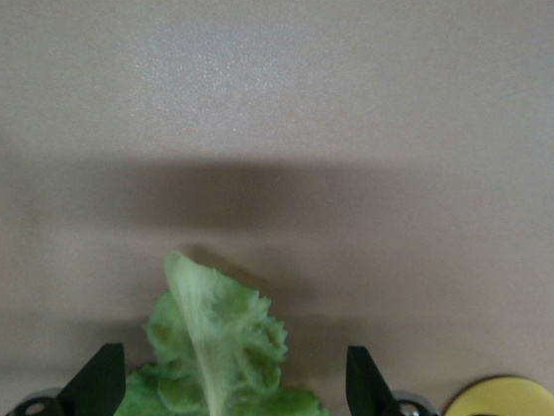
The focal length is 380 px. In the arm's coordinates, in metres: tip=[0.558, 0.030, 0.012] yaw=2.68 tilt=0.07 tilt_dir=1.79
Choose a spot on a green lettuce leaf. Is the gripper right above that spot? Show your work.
Green lettuce leaf: at (213, 397)
Going straight down, the gripper lands at: (239, 351)
Offset right in the image: about -0.013 m
Offset up in the image: about -0.020 m
Image right, in the arm's axes = (cos(yaw), sin(yaw)) = (cos(2.68), sin(2.68)) = (-0.895, 0.445)
Image up, in the arm's axes = (-sin(yaw), cos(yaw)) = (-0.445, -0.895)
Move = offset right * image right + offset up * image up = -0.013 * (-0.895, 0.445) + (-0.020) * (-0.445, -0.895) = (0.021, 0.012) m
New position = tip + move = (0.558, 0.030) + (0.021, 0.012) = (0.579, 0.042) m
Length of the move = sqrt(0.021^2 + 0.012^2) = 0.024 m
Lined up (within 0.02 m)? 0.024 >= 0.02, so no
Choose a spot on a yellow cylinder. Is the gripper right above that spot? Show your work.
Yellow cylinder: at (515, 398)
Going straight down, the gripper lands at: (239, 351)
Offset right in the image: about 0.132 m
Offset up in the image: about -0.032 m
Image right, in the arm's axes = (cos(yaw), sin(yaw)) = (cos(2.68), sin(2.68)) = (-0.895, 0.445)
Image up, in the arm's axes = (-sin(yaw), cos(yaw)) = (-0.445, -0.895)
Move = offset right * image right + offset up * image up = 0.132 * (-0.895, 0.445) + (-0.032) * (-0.445, -0.895) = (-0.104, 0.087) m
New position = tip + move = (0.558, 0.030) + (-0.104, 0.087) = (0.454, 0.117) m
Length of the move = sqrt((-0.104)^2 + 0.087^2) = 0.136 m
Lined up (within 0.02 m)? 0.136 >= 0.02, so no
